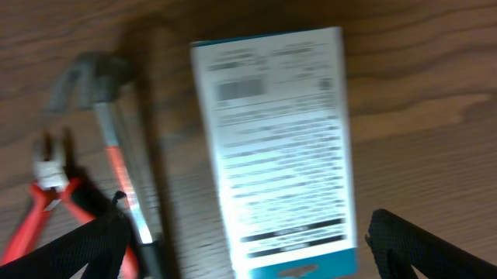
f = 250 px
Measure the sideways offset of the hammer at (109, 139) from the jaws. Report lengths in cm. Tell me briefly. From here, 6.8 centimeters to the left.
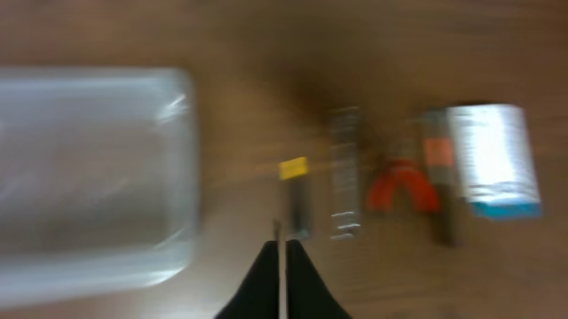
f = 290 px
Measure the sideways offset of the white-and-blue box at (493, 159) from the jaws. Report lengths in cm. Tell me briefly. From here, 29.4 centimeters to the right.
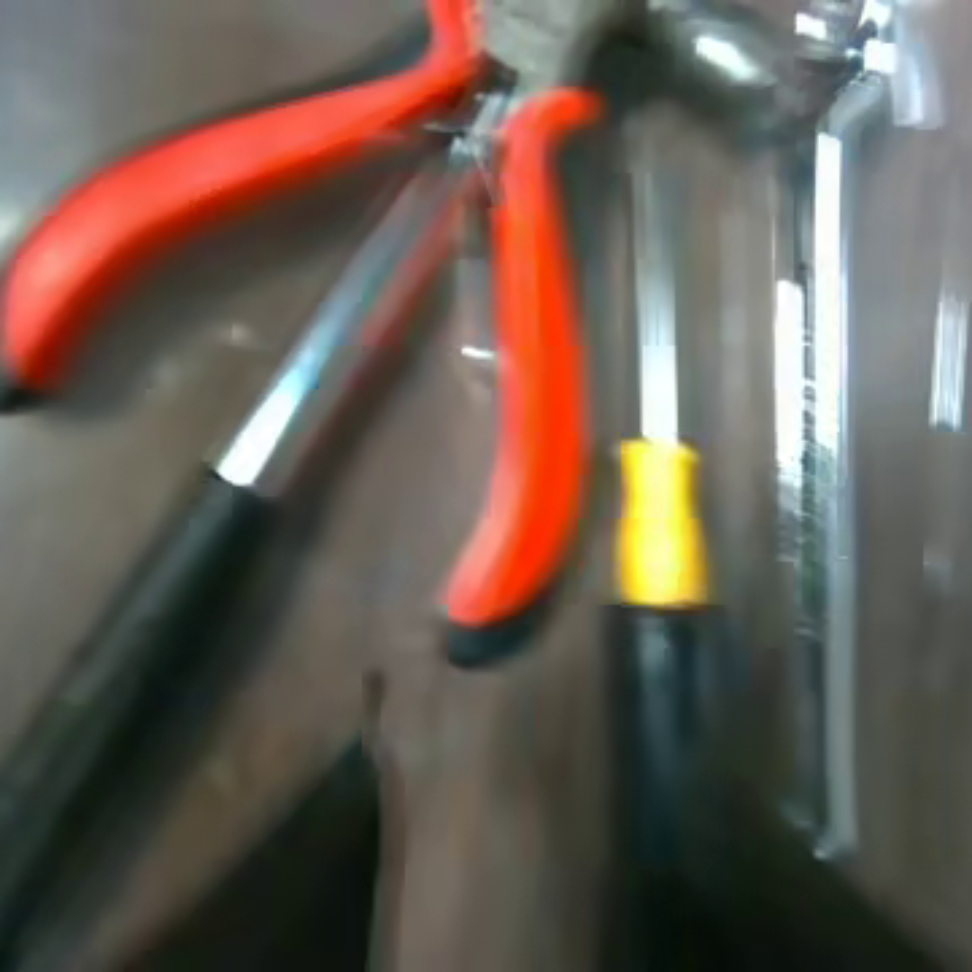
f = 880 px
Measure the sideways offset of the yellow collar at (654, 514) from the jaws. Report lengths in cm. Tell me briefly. From here, 2.0 centimeters to the right.
